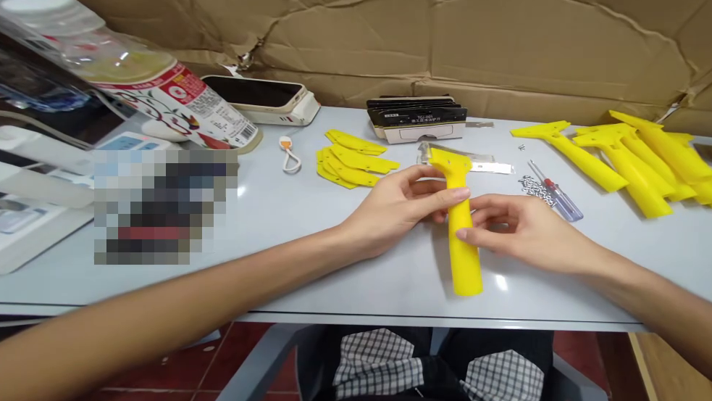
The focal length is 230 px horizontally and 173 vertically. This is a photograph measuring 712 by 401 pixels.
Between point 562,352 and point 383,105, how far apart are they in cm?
128.7

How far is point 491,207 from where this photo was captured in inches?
8.01

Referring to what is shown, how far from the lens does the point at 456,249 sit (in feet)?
0.67

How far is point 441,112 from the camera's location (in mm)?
281

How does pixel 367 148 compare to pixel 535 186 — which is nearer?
pixel 535 186

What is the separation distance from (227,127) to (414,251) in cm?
30.2

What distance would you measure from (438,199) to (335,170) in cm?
18.2

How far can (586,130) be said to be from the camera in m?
0.25

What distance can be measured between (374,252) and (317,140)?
0.25 metres

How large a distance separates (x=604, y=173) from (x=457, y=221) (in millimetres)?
234

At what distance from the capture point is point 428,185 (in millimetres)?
253

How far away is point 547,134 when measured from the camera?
0.28m

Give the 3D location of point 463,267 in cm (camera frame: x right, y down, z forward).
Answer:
(9.4, 8.4, 19.8)

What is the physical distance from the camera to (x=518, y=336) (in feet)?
1.21

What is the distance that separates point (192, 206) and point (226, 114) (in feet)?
0.50

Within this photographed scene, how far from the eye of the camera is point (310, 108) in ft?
1.32

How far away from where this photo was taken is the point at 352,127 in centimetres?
38.7

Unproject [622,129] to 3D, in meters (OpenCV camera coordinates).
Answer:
(0.378, -0.144, 0.228)

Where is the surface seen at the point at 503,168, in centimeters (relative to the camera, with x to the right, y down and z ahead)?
(19.0, -5.9, 27.0)
